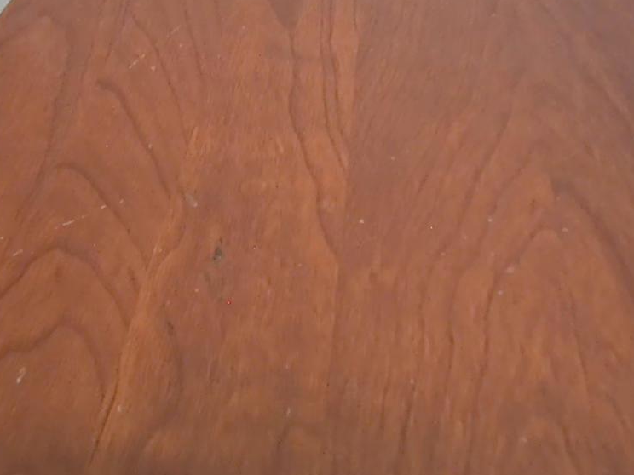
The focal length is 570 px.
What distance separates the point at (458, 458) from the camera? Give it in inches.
approx. 6.9 inches
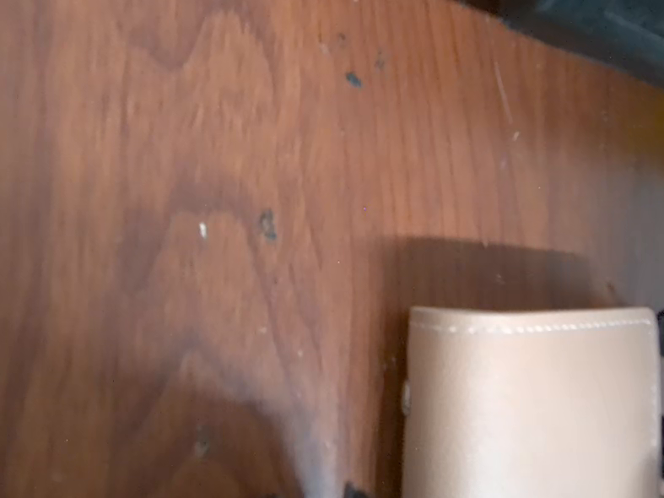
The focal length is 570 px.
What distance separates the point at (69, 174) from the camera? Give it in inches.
approx. 3.4 inches
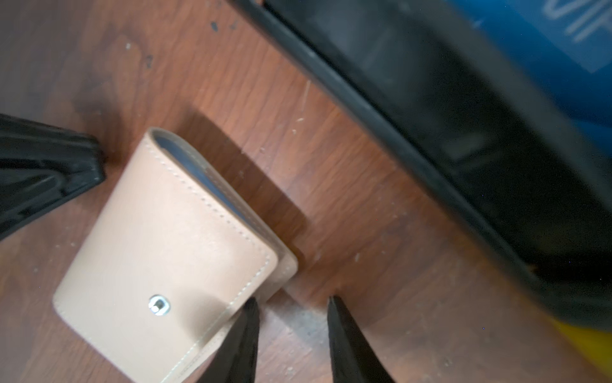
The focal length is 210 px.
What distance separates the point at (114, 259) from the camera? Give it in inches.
approx. 3.7 inches
